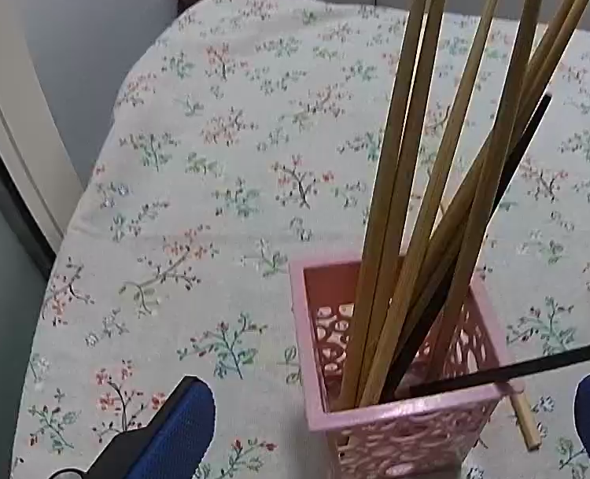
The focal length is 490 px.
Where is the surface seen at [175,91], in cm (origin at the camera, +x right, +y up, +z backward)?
(-12.8, 15.0, -47.6)

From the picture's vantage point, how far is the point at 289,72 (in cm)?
50.2

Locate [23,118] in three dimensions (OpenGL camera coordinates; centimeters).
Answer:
(-21.4, 9.1, -32.4)

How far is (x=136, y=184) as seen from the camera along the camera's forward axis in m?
0.40

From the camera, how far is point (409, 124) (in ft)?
0.56

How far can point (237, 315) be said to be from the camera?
310 millimetres

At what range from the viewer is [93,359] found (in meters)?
0.29

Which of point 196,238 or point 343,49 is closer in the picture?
point 196,238

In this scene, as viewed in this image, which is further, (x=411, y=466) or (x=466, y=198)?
(x=411, y=466)

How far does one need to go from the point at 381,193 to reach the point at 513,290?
16.5 centimetres

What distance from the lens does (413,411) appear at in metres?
0.15

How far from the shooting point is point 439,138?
1.346 feet

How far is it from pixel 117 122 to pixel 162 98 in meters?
0.06

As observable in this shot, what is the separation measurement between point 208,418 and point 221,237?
250 mm

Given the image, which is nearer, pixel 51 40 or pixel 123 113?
pixel 123 113

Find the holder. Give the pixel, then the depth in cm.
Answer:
(405, 432), 17.2 cm

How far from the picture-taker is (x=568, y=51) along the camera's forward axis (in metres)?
0.51

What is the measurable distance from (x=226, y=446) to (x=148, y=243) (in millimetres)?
171
